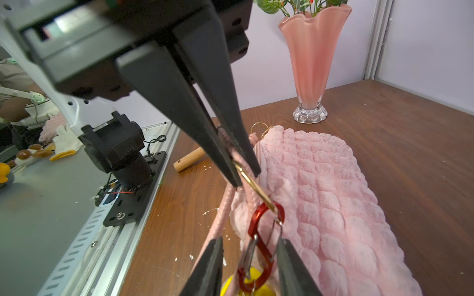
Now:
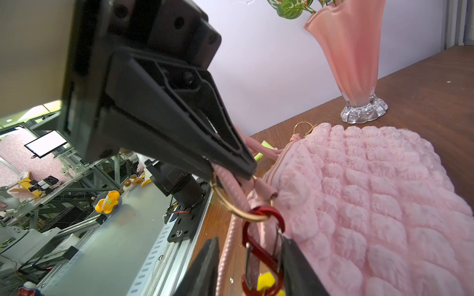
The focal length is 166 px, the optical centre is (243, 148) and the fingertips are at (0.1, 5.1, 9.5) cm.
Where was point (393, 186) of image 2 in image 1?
[333, 184]
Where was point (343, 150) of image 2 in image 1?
[295, 153]
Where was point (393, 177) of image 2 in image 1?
[332, 176]
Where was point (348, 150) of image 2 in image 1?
[299, 152]
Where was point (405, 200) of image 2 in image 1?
[342, 195]
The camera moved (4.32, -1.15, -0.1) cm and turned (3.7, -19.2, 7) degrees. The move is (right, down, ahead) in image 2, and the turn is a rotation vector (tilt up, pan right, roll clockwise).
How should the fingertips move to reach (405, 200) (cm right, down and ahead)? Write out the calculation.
Same point in image 1: (342, 195)
Lens distortion: small
With the camera's turn undone = (342, 195) rotated by (-3.7, 19.2, -7) degrees = (454, 204)
Disparity in x = 454 - 405 = 49 px
Pixels from centre = 454 - 243 = 211 px
Depth = (focal length × move right - pixels from centre × move ahead) / disparity = (166 × 4.32 - 211 × (-0.1)) / 49 = (717.12 - (-21.1)) / 49 = 738.22 / 49 = 15.1 cm
Right of the camera ≈ 14.8 cm
Down from the camera ≈ 4.5 cm
Offset = (right, down, depth) - fingertips = (14.8, 4.5, 15.1) - (0.1, 5.1, 9.5) = (14.7, -0.6, 5.6) cm
Is that point where the fingertips would close? no
